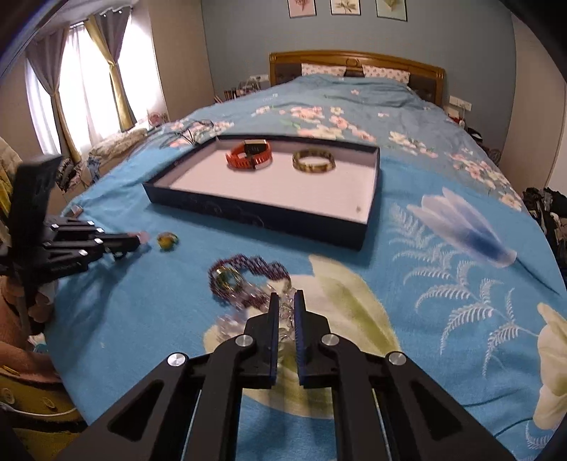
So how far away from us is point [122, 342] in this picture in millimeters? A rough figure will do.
~135 mm.
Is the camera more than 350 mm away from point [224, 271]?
Nope.
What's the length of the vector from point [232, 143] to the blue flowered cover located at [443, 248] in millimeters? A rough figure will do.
~373 mm.
